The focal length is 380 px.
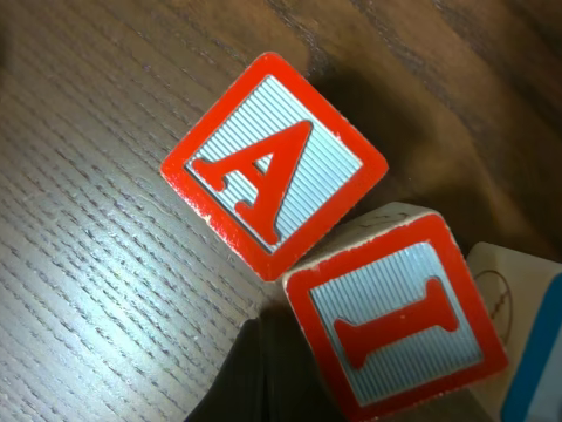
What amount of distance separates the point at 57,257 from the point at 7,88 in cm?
4.8

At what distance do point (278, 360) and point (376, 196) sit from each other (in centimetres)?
4.6

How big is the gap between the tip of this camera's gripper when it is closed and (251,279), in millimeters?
17

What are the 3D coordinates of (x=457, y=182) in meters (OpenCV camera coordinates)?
(0.042, -0.007, 0.093)

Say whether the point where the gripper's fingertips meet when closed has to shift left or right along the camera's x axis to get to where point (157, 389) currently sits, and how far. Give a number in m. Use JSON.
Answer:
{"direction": "left", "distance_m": 0.028}

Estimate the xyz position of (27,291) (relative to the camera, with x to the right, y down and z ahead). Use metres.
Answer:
(-0.072, 0.023, 0.103)

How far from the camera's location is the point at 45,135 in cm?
10.0

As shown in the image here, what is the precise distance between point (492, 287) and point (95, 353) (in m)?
0.100

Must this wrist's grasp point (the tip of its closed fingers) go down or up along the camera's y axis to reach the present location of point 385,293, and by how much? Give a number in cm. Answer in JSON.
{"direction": "up", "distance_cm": 2.0}

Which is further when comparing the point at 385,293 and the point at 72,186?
the point at 72,186

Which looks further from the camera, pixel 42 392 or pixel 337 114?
pixel 42 392

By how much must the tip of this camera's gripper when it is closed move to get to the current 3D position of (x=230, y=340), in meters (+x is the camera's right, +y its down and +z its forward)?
(-0.008, 0.000, 0.005)

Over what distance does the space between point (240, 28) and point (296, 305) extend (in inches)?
2.71

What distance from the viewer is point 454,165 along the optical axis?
93mm

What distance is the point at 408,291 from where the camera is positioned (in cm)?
6.5

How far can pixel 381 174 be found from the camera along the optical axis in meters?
0.064

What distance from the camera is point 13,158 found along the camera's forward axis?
0.330ft

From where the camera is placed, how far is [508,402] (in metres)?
0.066

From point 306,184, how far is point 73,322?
3.19 inches

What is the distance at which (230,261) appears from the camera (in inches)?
3.90

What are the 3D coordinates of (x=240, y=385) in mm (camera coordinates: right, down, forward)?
(-7, 30, 65)

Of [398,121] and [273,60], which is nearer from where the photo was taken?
[273,60]

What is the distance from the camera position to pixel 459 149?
0.092 m

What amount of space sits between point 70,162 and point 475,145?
103 mm

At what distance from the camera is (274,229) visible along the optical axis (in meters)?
0.066
